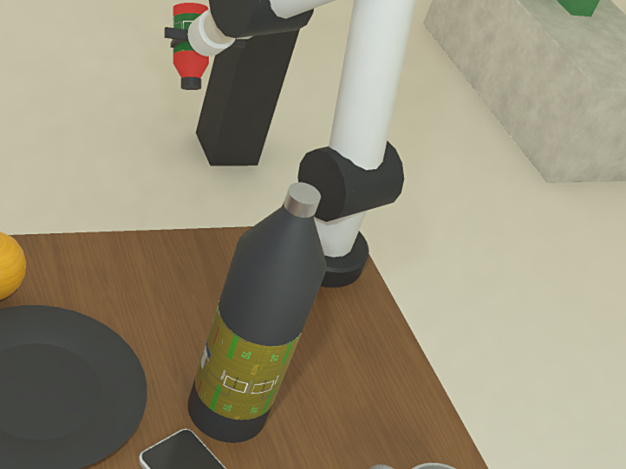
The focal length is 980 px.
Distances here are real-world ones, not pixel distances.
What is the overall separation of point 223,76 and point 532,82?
999 millimetres

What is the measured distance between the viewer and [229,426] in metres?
1.017

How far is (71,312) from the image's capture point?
1.089 m

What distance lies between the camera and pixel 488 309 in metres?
2.302

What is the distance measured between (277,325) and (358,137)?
31.6 cm

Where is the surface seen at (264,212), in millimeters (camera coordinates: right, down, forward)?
(-115, -52, 2338)

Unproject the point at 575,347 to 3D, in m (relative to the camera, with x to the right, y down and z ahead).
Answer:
(0.613, 0.263, 2.290)

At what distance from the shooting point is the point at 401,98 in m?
2.925

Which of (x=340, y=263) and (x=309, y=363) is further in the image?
(x=340, y=263)

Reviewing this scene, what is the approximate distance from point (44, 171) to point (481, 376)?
1.081 metres

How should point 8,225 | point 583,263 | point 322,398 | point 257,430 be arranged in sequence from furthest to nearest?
point 583,263 → point 8,225 → point 322,398 → point 257,430

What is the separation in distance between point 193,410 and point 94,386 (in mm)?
109

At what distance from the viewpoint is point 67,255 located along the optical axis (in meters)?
1.174

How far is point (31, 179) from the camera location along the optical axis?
7.197 feet

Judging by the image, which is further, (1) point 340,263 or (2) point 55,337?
(1) point 340,263

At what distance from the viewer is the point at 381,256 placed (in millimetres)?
2340

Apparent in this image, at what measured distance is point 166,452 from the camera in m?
0.993
